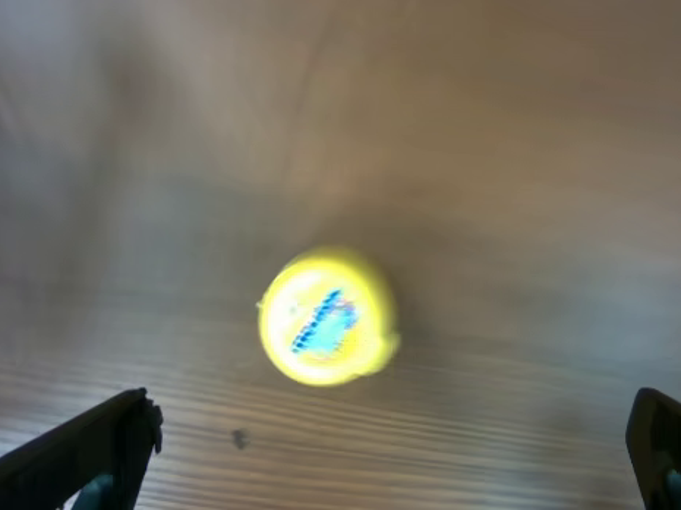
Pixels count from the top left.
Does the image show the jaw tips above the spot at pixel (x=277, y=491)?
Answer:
Yep
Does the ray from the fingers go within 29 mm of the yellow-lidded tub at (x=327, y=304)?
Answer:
Nope
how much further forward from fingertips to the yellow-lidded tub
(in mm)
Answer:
Roughly 130 mm
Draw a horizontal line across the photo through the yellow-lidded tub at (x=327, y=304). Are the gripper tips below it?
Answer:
Yep
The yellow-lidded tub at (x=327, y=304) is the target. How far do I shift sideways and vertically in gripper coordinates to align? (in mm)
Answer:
31 mm left and 57 mm down
